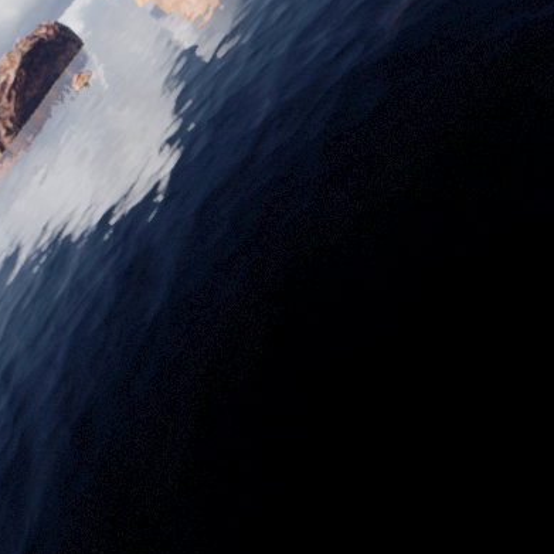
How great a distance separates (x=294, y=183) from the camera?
3299cm

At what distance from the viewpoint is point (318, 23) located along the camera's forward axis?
45.8 meters

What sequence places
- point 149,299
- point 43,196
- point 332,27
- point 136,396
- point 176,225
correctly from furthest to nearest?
point 43,196
point 332,27
point 176,225
point 149,299
point 136,396

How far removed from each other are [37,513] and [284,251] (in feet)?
81.1

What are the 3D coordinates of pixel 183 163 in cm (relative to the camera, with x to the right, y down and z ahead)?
(-998, -1164, 4711)

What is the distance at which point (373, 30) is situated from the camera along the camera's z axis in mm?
38335

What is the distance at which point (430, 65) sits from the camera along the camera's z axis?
31177 millimetres

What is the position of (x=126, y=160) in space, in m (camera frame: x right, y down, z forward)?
(-20.14, -15.19, 59.27)

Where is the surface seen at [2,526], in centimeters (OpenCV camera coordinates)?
(-2038, 1844, 3082)

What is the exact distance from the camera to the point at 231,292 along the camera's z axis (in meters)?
30.1

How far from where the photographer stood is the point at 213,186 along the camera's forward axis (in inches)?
1586

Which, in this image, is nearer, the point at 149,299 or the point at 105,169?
the point at 149,299

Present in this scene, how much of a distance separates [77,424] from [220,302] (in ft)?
48.2

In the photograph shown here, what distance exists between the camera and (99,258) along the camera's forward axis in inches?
1845

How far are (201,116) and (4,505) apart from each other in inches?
1646

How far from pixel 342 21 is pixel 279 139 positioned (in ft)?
45.4

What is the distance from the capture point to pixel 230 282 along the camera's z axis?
101 feet

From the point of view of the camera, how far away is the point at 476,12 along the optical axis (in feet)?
103

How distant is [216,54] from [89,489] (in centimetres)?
5378

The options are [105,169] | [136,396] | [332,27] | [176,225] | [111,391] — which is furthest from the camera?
[105,169]

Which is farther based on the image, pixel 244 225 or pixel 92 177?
pixel 92 177

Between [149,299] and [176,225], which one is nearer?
[149,299]

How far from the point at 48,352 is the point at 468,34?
42497 mm
